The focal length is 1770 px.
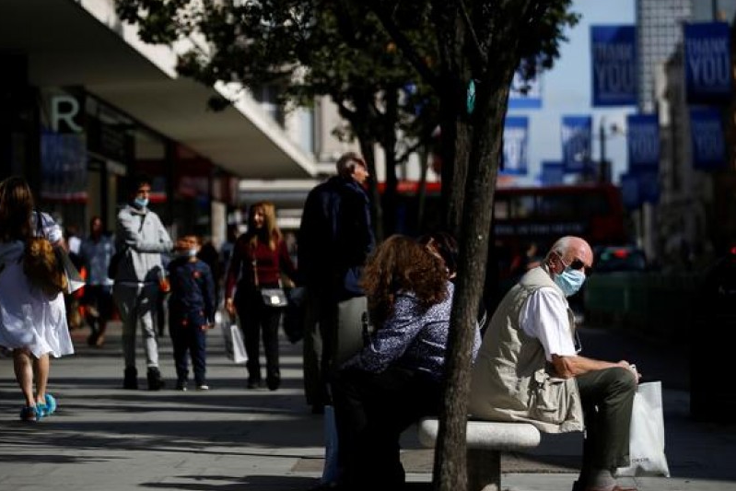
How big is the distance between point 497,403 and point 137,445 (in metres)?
3.65

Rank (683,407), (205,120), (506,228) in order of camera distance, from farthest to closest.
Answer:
1. (506,228)
2. (205,120)
3. (683,407)

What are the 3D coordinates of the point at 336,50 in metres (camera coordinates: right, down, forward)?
(-0.39, -2.45, 22.23)

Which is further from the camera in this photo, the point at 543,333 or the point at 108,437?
the point at 108,437

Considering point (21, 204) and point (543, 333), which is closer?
point (543, 333)

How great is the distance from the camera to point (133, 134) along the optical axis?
38088 mm

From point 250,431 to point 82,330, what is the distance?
1875 cm

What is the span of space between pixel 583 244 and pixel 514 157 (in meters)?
35.8

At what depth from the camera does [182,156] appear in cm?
4584

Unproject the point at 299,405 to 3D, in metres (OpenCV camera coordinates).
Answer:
(-0.55, 1.29, 14.21)

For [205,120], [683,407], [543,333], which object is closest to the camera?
[543,333]

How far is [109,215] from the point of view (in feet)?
115

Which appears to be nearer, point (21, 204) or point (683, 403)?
point (21, 204)

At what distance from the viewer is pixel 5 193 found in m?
12.4

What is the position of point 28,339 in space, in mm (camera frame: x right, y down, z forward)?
(-2349, 649, 12256)

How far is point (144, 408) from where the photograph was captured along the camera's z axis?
45.8 ft

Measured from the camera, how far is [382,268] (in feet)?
28.4

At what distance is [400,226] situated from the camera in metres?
50.6

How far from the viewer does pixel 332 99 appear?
2637 centimetres

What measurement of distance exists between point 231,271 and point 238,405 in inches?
72.1

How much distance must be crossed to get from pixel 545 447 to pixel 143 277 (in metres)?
5.58

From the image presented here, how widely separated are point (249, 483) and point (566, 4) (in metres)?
12.4

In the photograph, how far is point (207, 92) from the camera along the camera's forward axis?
32.2 metres
